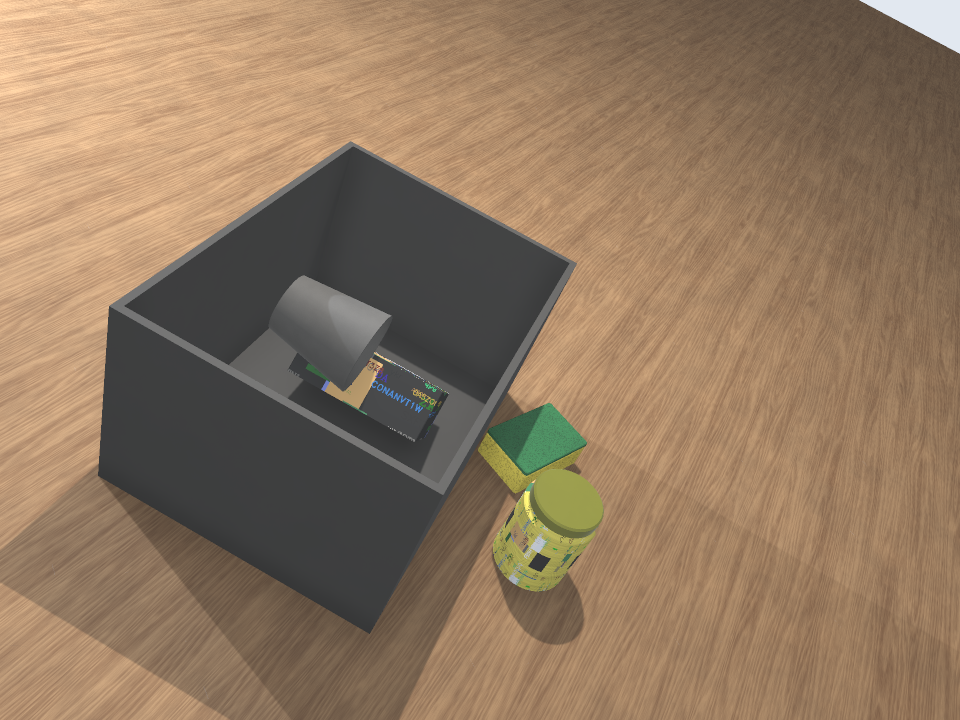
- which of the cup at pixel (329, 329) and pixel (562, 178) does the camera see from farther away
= pixel (562, 178)
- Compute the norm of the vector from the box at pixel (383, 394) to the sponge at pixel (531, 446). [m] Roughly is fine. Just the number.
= 0.20
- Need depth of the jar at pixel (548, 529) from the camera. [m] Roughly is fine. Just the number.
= 0.78
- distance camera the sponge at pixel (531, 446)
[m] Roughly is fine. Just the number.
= 0.94
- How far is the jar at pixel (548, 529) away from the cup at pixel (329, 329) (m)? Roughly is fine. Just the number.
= 0.29
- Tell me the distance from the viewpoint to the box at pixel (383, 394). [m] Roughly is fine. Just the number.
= 0.86
